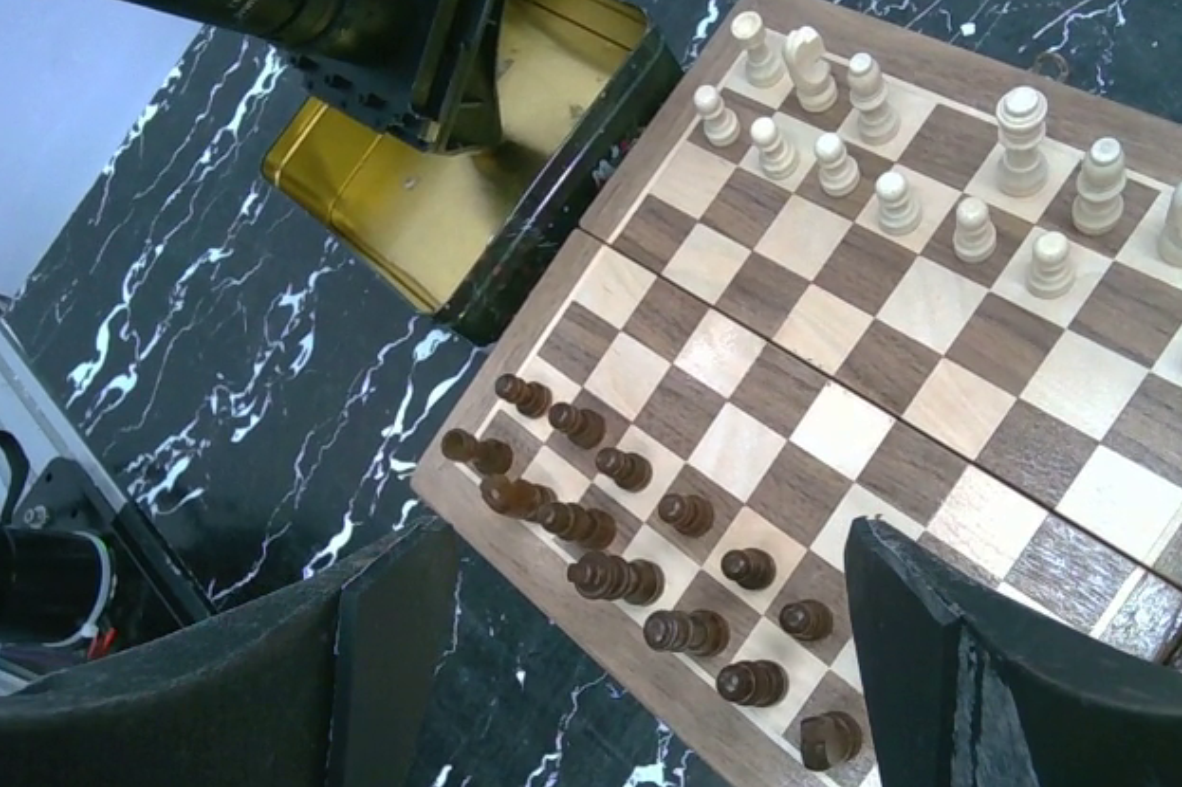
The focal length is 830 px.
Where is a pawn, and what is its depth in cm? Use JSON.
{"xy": [896, 201], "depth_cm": 30.2}
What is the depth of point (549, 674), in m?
0.358
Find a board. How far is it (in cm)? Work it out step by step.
Location: (835, 374)
Endpoints: (673, 727), (1110, 102)
Apparent span = √((1110 − 673)² + (727 − 102)²) = 763 px
Physical span ≈ 28.4 cm
Depth = focal length × physical span ÷ apparent span = 830 × 28.4 ÷ 763 = 30.9 cm
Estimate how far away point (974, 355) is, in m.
0.298
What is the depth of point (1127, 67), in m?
0.329
